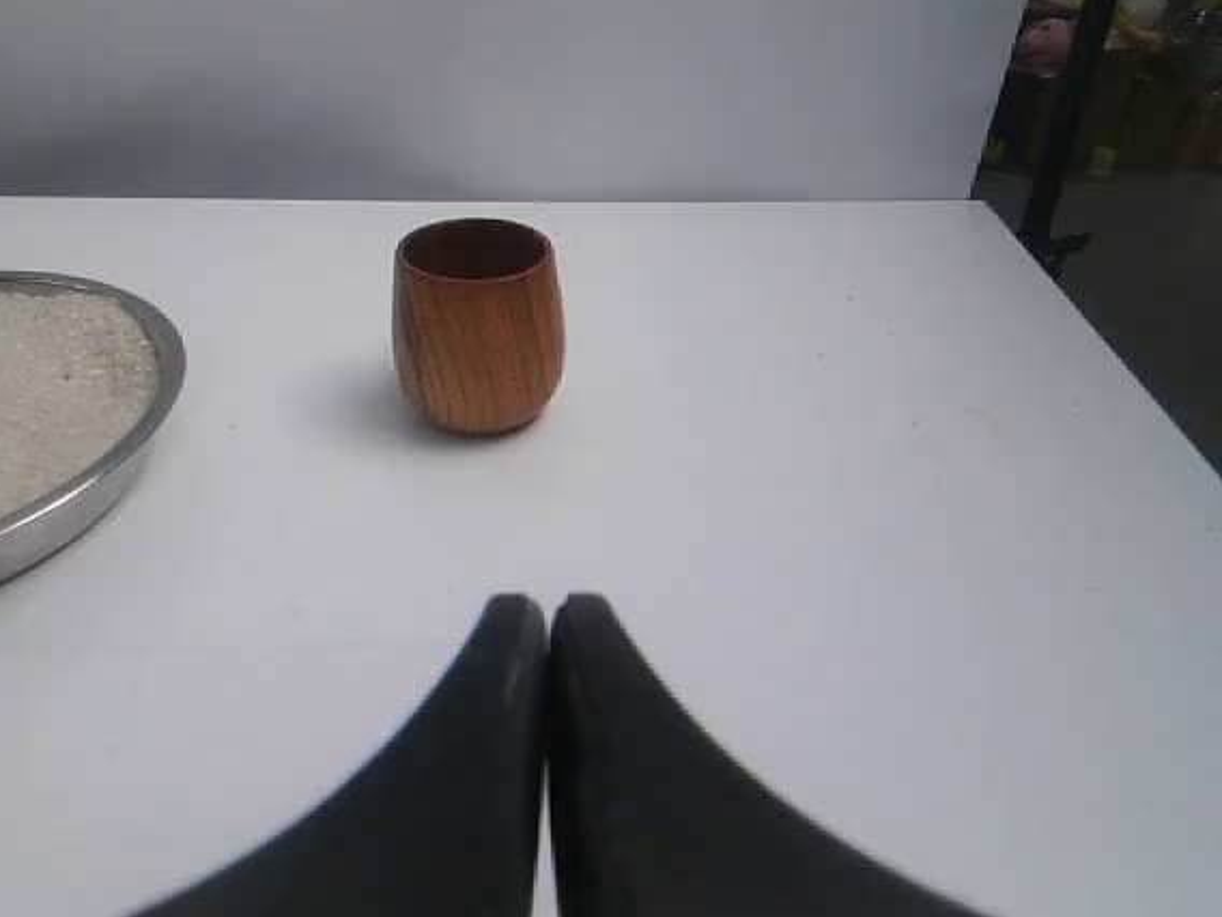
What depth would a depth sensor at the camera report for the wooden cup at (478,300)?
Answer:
Around 41.7cm
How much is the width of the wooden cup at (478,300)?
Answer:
Around 7.3cm
